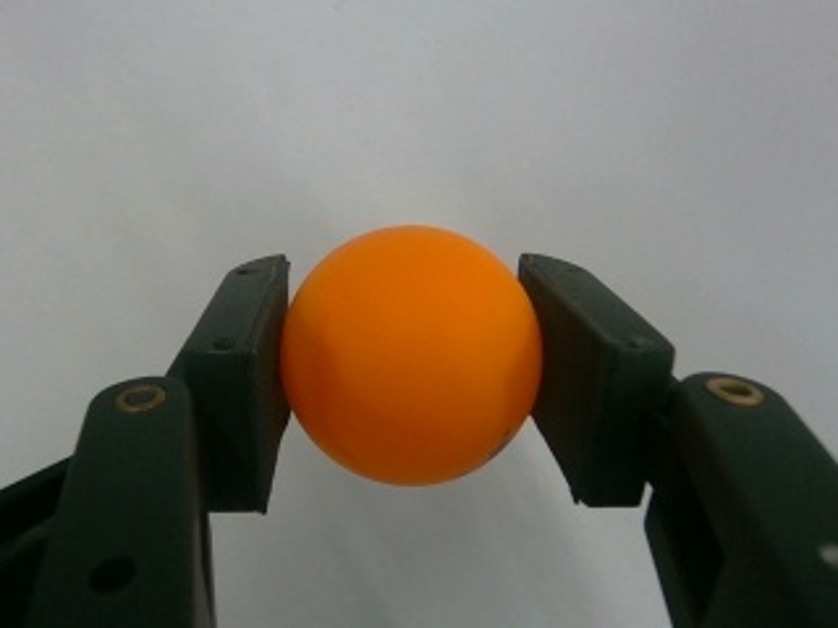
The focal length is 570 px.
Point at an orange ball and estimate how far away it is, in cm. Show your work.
Pixel: (412, 336)
Opposite edges: (320, 263), (501, 444)
Span in the image = sqrt((501 - 320)^2 + (444 - 263)^2) = 256 px
Real span: about 4.2 cm
Depth = focal length * real span / span in the image = 570 * 4.2 / 256 = 9.4 cm
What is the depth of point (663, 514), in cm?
7.4
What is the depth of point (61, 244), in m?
0.20
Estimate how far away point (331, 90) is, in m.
0.18
